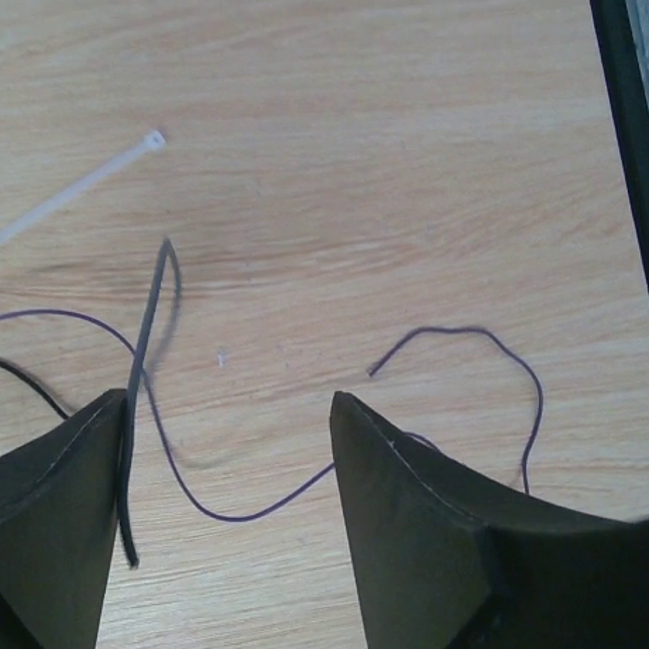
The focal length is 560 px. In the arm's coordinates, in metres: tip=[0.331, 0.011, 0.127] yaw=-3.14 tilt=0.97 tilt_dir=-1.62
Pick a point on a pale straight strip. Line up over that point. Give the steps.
Pale straight strip: pixel (154, 140)
Going straight down, the gripper lands at: (218, 397)
Gap right in the image ≈ -0.032 m
Gap up in the image ≈ 0.123 m
Image right, in the arm's axes = (cos(yaw), sin(yaw)) = (cos(-3.14), sin(-3.14)) = (-1.000, -0.002)
Image up, in the arm's axes = (-sin(yaw), cos(yaw)) = (0.002, -1.000)
Move = gap right * image right + gap up * image up = -0.032 * (-1.000, -0.002) + 0.123 * (0.002, -1.000) = (0.032, -0.123) m
Target = tip + move = (0.331, 0.011) + (0.032, -0.123) = (0.363, -0.112) m
Length of the move = sqrt(0.032^2 + (-0.123)^2) = 0.127 m
Lined up before moving (within 0.02 m)? 0.127 >= 0.02, so no
